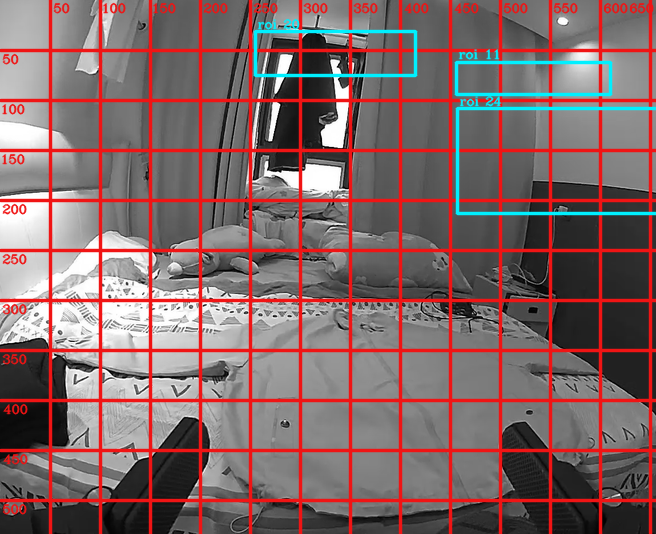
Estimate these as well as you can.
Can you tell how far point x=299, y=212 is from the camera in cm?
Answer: About 211 cm
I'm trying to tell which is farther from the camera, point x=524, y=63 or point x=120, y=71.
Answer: Point x=524, y=63
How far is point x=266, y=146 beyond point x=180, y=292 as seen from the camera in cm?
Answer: About 145 cm
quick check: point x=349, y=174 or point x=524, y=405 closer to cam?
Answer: Point x=524, y=405
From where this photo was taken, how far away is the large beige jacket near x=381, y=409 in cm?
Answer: About 56 cm
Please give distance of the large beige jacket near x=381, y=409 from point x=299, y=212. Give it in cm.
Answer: About 168 cm
